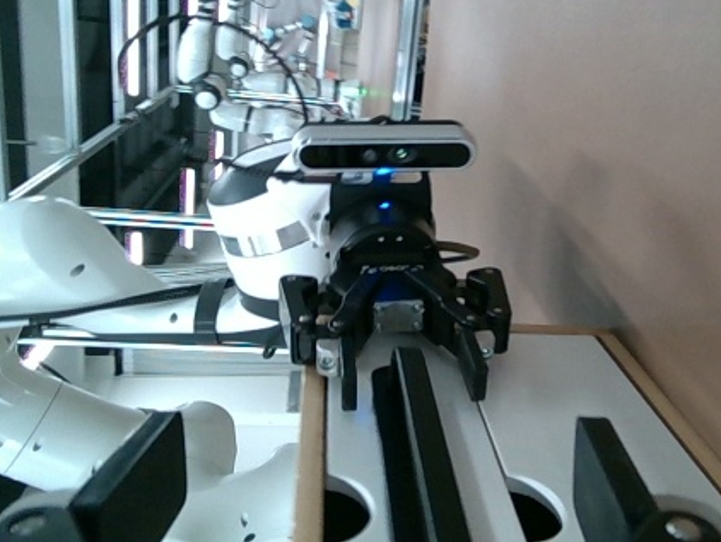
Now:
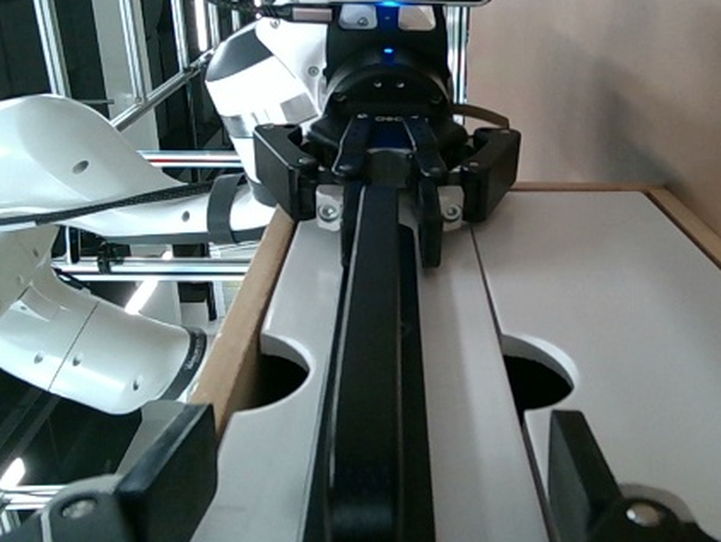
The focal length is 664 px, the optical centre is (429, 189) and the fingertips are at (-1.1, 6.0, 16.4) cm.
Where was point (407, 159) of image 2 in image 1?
[415, 311]
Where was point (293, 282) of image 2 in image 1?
[339, 426]
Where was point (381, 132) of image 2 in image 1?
[386, 282]
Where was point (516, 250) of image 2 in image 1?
[501, 393]
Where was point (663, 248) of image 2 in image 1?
[616, 397]
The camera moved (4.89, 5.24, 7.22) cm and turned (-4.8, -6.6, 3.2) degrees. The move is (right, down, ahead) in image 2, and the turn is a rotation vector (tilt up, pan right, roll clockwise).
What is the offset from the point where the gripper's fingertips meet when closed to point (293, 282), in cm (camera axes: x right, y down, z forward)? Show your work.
In image 1: (339, 426)
Lens distortion: small
With the camera's turn undone = (339, 426) rotated by (4.8, 6.6, -3.2) degrees = (429, 366)
Shift in x = 429 - 293 = 136 px
Pixels from centre = 429 - 429 = 0 px
Depth = (focal length * move right - pixels from centre * move ahead) / shift = (664 * 4.89 - 0 * 7.22) / 136 = (3246.96 - 0) / 136 = 3246.96 / 136 = 23.9 cm
Right of the camera = (x - centre x) * depth / focal length = (293 - 429) * 23.9 / 664 = -4.9 cm
Down from the camera = (y - centre y) * depth / focal length = (282 - 189) * 23.9 / 664 = 3.3 cm
From the fingertips = (right, down, depth) - fingertips = (-4.9, 3.3, 23.9) - (-1.1, 6.0, 16.4) = (-3.8, -2.7, 7.5) cm
Between the fingers? no
